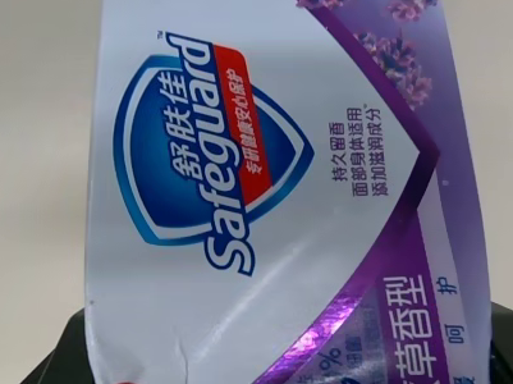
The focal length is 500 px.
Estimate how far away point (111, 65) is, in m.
0.08
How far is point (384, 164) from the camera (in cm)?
7.3
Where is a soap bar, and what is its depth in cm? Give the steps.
Pixel: (289, 295)
Opposite edges: (88, 222), (480, 222)
Apparent span = 480 - 88 = 392 px
Real span ≈ 5.5 cm
Distance from the camera = focal length × real span / apparent span = 500 × 5.5 / 392 = 7.0 cm
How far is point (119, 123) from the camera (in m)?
0.07
